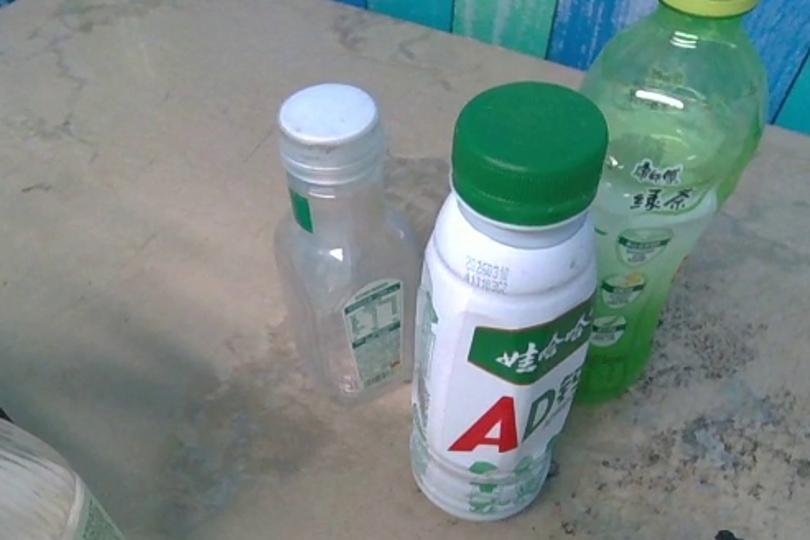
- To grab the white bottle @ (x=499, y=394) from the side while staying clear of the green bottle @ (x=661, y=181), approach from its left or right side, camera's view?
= left
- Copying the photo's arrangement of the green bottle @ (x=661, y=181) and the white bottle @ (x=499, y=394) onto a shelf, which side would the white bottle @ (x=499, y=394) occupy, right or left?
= left
